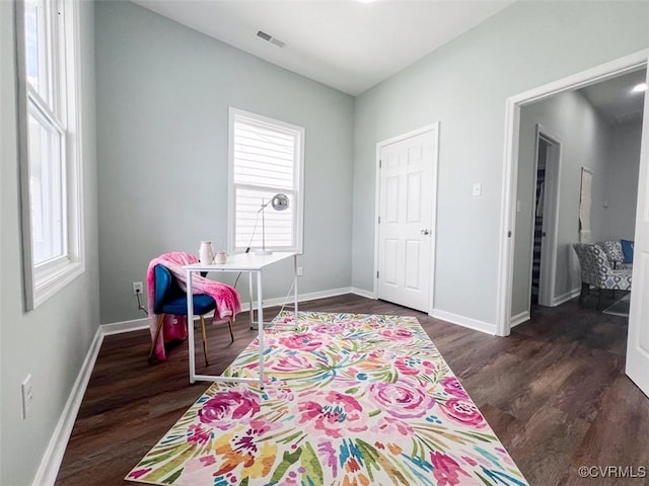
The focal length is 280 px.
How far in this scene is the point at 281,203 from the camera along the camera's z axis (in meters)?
2.57

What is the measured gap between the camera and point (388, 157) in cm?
368

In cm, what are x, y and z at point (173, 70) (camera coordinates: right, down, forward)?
(-145, -166, 271)

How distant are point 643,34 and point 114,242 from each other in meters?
4.14

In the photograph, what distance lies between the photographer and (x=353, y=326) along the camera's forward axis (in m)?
2.79

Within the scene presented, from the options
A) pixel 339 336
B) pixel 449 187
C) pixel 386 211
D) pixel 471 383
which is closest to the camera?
pixel 471 383

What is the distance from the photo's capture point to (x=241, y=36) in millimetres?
2896

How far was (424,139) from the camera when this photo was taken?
10.6 feet

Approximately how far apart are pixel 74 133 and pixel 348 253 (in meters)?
3.26

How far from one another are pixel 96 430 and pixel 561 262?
494 centimetres

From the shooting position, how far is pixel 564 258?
152 inches

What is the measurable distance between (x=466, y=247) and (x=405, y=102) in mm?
1899

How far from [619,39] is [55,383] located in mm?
3773

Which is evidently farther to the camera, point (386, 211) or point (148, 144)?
point (386, 211)

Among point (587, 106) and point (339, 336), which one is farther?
point (587, 106)

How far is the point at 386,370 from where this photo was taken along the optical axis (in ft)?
6.31

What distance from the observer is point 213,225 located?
3.00 m

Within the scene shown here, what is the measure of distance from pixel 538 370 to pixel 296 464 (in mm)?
1805

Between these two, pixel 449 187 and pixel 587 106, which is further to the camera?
pixel 587 106

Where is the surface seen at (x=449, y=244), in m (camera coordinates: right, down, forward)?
(1.33, 0.02, 3.00)

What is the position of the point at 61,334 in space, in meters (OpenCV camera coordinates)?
(-1.24, 0.43, 1.33)

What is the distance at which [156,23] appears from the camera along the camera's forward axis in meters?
2.59

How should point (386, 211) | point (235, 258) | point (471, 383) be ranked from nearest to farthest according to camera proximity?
point (471, 383), point (235, 258), point (386, 211)
